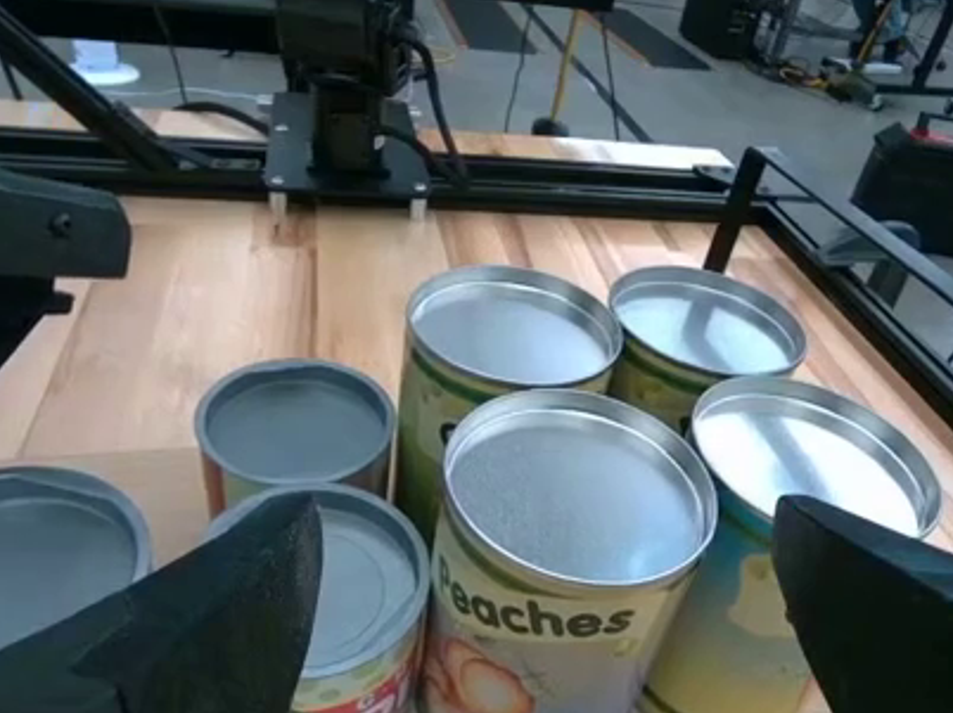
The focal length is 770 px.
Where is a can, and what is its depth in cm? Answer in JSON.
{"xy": [574, 531], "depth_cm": 17.8}
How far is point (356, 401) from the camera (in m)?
0.273
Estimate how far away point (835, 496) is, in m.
0.202
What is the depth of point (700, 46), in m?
4.611
